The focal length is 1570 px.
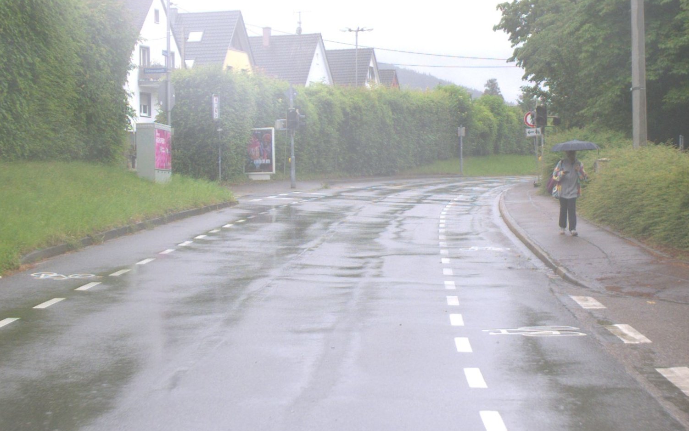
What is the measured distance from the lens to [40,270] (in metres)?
20.5

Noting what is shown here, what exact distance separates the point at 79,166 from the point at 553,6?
145 feet

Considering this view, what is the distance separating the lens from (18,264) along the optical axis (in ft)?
66.3

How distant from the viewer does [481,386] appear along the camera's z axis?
11.0 metres

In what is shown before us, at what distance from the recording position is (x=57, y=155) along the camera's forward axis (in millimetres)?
36781

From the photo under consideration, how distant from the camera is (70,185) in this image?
30895 millimetres

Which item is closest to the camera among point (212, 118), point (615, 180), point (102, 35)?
point (615, 180)

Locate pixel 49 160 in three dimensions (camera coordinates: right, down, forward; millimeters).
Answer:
(-6654, -1237, 35465)

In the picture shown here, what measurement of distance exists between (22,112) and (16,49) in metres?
1.50

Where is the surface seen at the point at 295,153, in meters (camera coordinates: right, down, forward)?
(-2.20, -2.76, 70.15)

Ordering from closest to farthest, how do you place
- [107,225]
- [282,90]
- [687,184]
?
[687,184], [107,225], [282,90]

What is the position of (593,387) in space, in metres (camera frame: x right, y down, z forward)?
(1.74, 1.19, 10.96)

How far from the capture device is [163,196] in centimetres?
3430

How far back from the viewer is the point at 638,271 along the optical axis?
65.9 ft

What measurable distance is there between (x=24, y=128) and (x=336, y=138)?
44656 mm

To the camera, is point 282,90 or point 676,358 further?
point 282,90

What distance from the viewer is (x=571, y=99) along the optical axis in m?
60.6

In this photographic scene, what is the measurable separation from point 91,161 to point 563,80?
2936 cm

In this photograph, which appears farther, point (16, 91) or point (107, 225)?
point (16, 91)

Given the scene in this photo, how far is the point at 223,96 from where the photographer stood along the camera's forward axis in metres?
58.0

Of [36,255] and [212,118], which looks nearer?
[36,255]

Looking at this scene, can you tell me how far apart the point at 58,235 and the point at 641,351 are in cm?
1227

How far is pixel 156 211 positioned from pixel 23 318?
1671 cm
